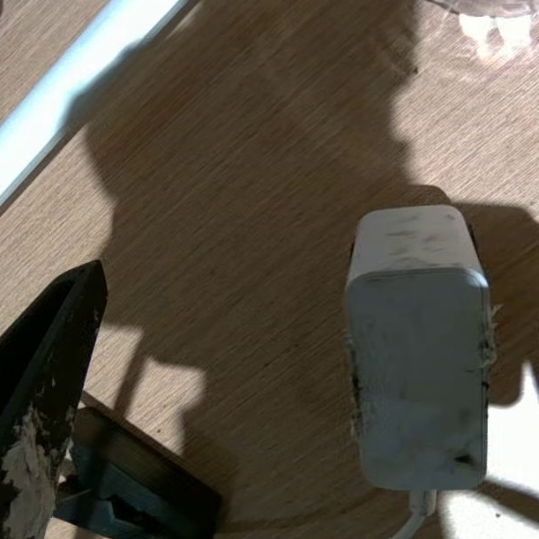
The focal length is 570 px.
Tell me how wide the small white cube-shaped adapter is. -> 28 mm
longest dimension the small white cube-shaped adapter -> Approximately 65 mm.
